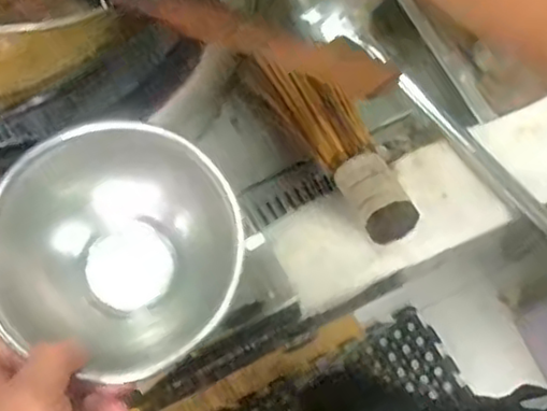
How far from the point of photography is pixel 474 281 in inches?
56.29

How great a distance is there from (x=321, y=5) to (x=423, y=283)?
0.778 m

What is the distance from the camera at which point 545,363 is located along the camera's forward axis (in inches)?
52.04

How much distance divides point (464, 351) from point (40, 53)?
1.016 metres

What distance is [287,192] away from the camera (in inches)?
31.08

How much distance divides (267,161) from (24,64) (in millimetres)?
286

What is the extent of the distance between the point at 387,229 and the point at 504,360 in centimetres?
81.9

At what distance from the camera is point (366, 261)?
26.25 inches

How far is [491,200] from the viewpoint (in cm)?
69.1

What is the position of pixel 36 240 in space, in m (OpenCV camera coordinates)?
(-0.141, 0.021, 0.425)

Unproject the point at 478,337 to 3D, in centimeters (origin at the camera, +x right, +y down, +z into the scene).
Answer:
(38.6, 24.8, 136.7)

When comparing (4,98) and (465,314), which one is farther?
(465,314)

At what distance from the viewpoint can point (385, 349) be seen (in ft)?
4.418

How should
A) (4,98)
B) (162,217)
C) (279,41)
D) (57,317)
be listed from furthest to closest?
(279,41) → (4,98) → (162,217) → (57,317)

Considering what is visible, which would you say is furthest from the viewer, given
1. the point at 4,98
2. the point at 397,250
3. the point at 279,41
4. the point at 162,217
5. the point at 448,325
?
the point at 448,325

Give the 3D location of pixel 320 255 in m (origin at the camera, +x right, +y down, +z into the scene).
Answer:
(0.044, 0.046, 0.670)

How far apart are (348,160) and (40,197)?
318 millimetres

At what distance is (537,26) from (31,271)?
300mm

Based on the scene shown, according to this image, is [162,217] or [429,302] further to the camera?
[429,302]

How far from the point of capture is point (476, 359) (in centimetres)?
134.5

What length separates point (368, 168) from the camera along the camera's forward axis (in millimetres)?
658

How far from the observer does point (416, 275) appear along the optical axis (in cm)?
140.1

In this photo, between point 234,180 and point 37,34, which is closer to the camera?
point 37,34
